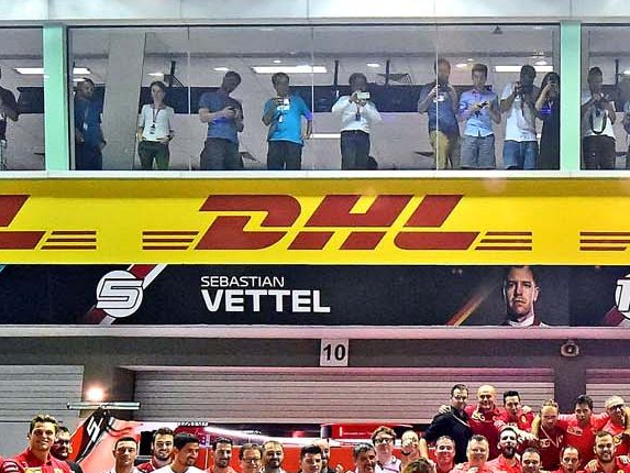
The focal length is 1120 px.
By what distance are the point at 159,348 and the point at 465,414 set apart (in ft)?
15.7

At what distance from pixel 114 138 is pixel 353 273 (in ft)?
10.8

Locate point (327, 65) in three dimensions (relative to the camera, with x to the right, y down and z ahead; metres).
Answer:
(0.20, -2.02, 13.96)

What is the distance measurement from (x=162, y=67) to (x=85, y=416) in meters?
4.21

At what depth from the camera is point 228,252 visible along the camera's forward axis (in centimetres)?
1344

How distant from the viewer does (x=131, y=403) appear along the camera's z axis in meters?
13.9

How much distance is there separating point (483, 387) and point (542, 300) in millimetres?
2737

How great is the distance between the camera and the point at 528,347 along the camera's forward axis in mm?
12834

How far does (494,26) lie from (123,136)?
455 cm

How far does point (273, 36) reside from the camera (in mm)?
14081

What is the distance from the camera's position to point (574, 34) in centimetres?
1300

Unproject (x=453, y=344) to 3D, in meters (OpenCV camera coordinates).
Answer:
(1.62, 1.26, 13.08)

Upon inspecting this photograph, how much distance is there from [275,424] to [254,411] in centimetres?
29

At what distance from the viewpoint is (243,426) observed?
45.2ft

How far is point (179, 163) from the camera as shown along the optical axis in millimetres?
14046

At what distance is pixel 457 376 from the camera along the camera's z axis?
13238 mm

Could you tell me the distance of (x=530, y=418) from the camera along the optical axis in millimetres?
10125

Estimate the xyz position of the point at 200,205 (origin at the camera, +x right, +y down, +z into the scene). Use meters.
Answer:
(-1.24, -0.33, 13.58)
